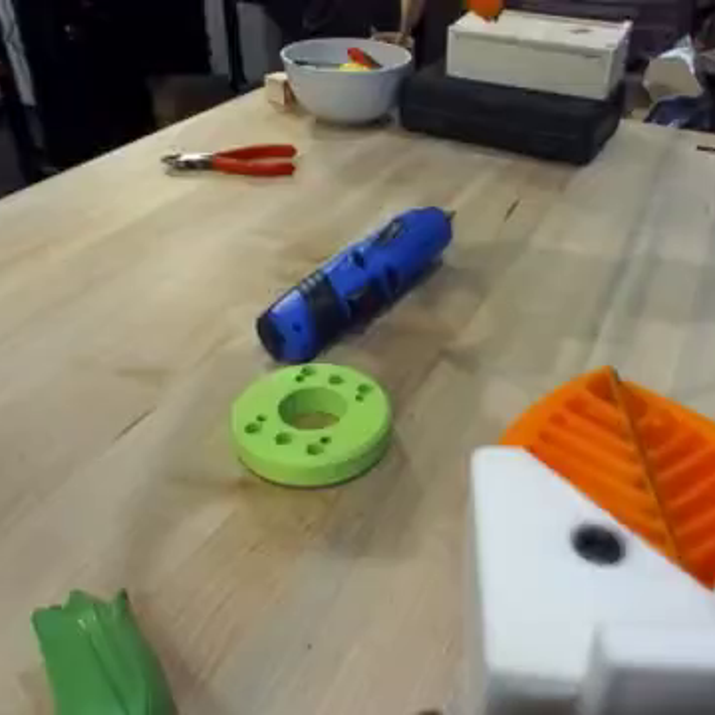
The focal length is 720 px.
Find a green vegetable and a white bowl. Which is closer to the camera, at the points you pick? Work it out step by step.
Green vegetable: at (106, 674), depth ≈ 26.4 cm
White bowl: at (348, 98), depth ≈ 81.7 cm
Comparison: 26.4 < 81.7
Closer: green vegetable
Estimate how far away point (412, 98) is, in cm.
82.8
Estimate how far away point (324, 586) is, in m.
0.338
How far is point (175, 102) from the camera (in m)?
2.520
